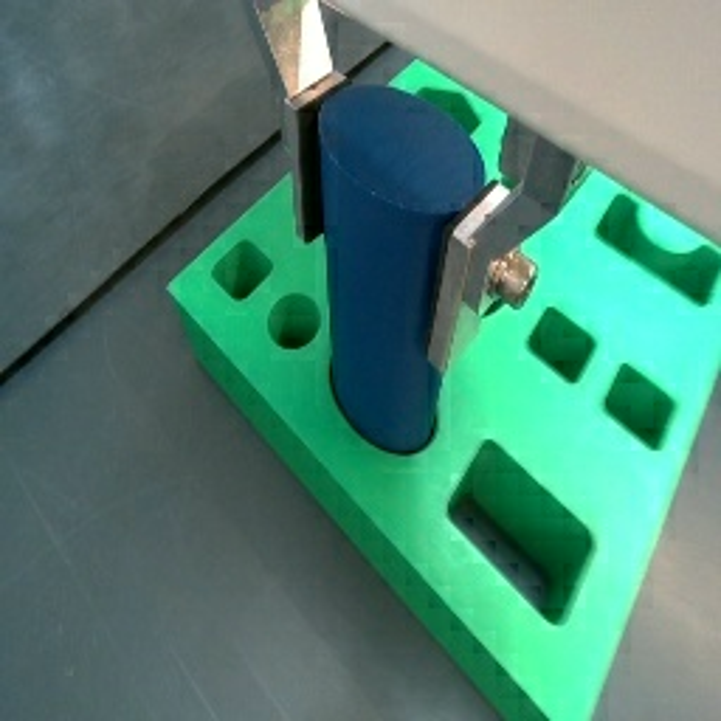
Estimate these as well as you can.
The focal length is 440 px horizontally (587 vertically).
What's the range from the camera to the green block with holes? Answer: Close to 0.214 metres.
